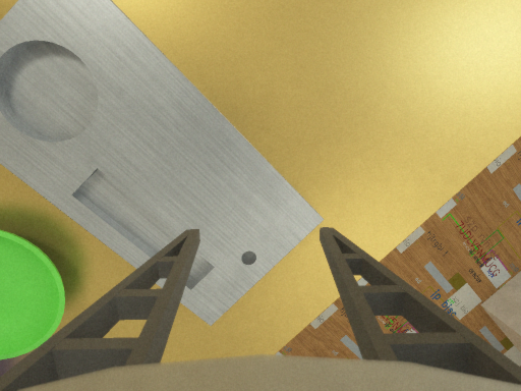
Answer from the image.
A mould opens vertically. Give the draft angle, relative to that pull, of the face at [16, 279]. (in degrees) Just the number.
90
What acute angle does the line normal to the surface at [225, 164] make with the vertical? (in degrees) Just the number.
0
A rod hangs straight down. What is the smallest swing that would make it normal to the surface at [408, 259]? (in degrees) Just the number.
0
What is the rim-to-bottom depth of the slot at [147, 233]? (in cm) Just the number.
1
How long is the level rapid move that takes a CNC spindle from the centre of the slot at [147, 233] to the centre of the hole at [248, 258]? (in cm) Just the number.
6
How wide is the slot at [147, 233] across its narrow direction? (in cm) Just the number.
2
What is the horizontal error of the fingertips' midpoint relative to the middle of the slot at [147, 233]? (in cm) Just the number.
6
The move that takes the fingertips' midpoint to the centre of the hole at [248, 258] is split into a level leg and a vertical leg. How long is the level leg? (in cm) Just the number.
5
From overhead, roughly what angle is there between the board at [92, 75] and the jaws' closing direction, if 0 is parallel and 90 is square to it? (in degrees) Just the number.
47
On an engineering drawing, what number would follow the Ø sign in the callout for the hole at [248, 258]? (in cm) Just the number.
1
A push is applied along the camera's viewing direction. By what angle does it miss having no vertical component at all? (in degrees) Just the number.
72
